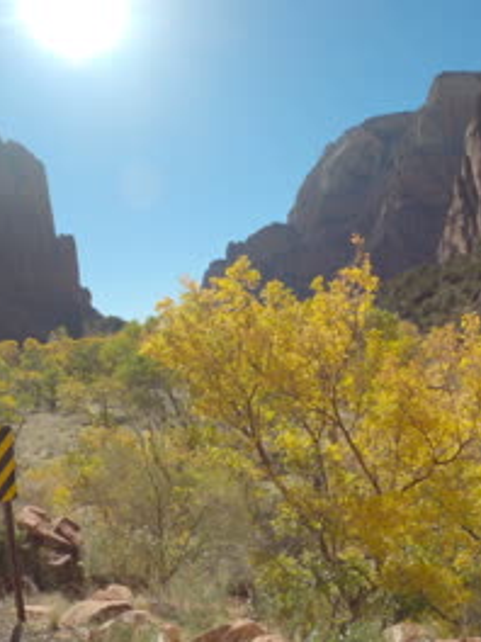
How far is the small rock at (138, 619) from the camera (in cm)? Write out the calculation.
Endpoints: (118, 618), (156, 618)
Physical size ≈ 32.4 cm
Size in the image = 156 - 118 = 38 px
Focal length ≈ 610 px
Distance = focal length × physical size / size in the image = 610 × 32.4 / 38 = 520.1 cm
